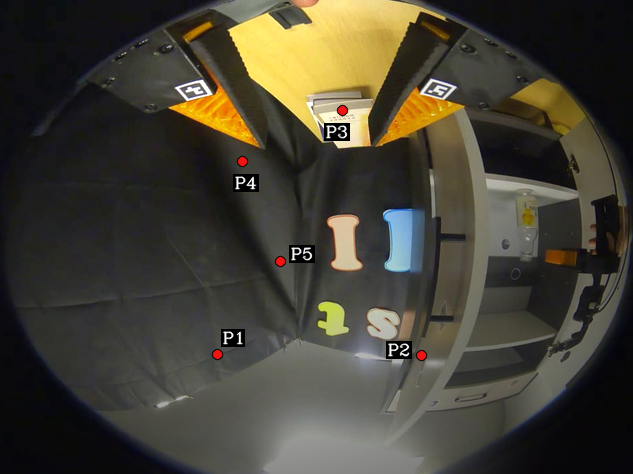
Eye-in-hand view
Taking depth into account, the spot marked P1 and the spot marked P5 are 602 millimetres apart.
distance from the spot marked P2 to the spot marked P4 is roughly 917 millimetres
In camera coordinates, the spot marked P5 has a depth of 1026 millimetres.
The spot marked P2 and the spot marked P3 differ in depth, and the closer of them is the spot marked P2.
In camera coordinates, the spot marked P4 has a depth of 775 millimetres.
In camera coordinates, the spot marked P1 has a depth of 698 millimetres.
